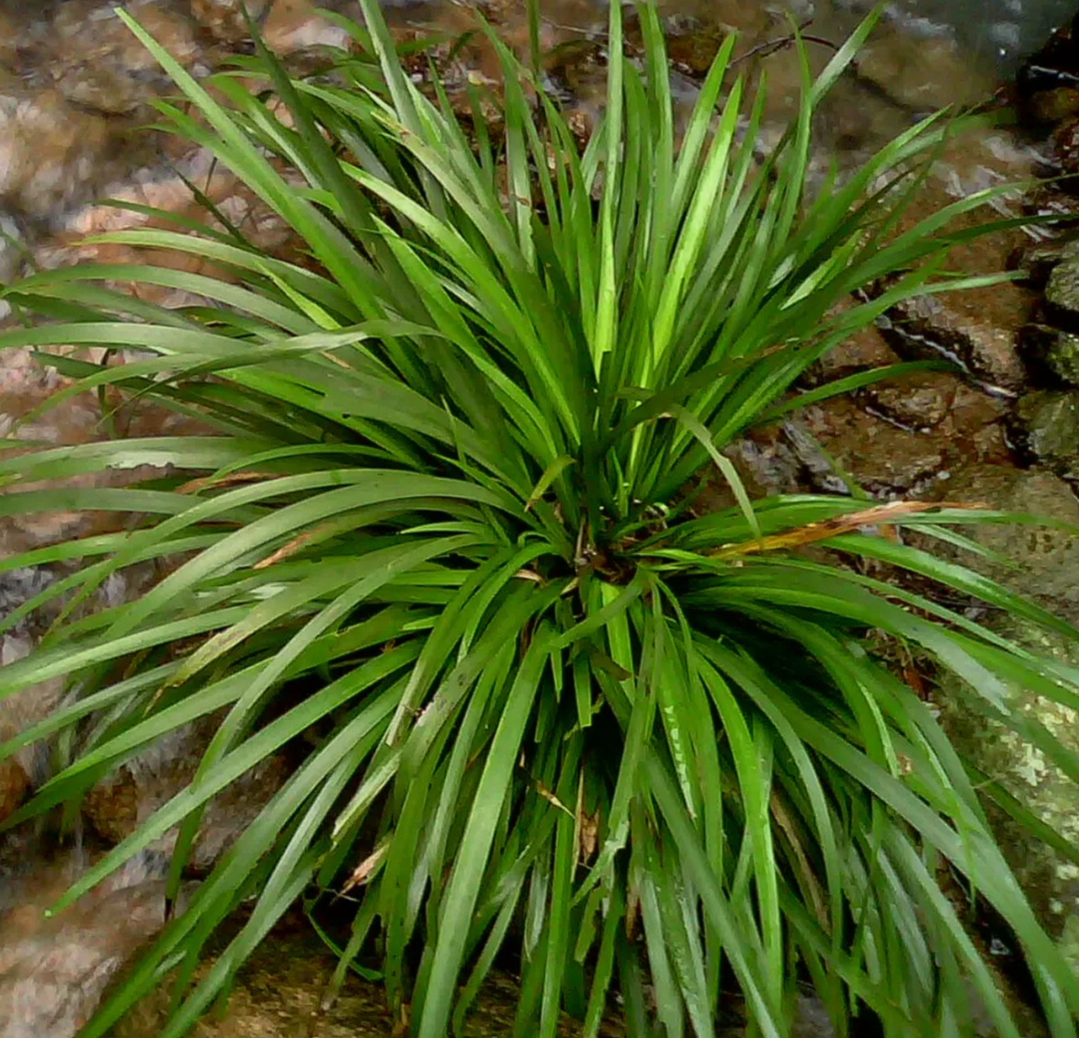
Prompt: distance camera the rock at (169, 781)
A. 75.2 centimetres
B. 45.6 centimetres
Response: A

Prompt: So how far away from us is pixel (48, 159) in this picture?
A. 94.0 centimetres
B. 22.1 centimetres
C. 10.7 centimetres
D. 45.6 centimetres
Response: A

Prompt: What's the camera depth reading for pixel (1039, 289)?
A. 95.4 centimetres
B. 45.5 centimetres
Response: A

